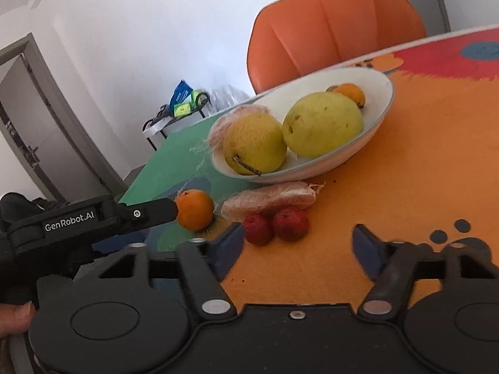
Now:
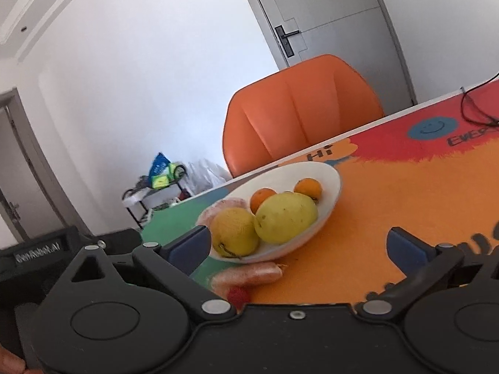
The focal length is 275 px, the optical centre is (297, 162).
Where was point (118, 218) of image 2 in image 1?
[138, 150]
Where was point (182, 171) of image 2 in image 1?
[205, 98]
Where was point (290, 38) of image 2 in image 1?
out of view
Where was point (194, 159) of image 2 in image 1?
[217, 86]
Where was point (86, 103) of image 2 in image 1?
[104, 37]
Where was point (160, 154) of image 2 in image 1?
[182, 82]
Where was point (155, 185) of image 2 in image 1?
[177, 114]
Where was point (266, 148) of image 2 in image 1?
[294, 63]
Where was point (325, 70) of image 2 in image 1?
out of view
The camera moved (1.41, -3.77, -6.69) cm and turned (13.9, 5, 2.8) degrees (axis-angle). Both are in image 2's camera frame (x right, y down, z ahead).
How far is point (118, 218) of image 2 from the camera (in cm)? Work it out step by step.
In image 1: (138, 150)
Lens distortion: too large to triangulate
Estimated depth ≈ 227.4 cm
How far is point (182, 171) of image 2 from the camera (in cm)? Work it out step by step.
In image 1: (205, 98)
Lens distortion: too large to triangulate
Estimated depth ≈ 199.4 cm
